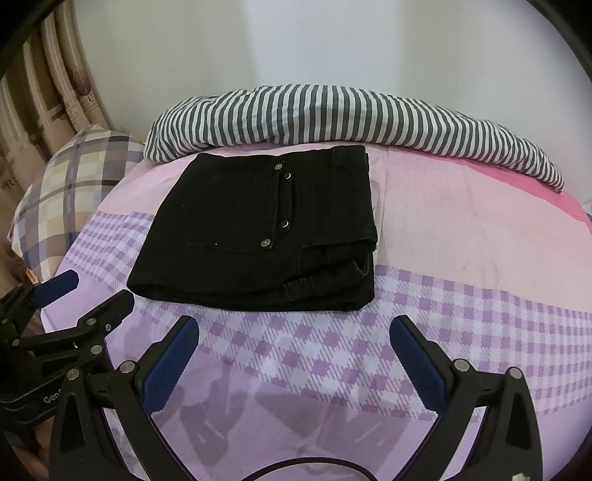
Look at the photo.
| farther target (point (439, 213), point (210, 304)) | point (439, 213) |
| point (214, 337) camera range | 19.0 cm |
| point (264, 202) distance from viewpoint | 23.7 cm |
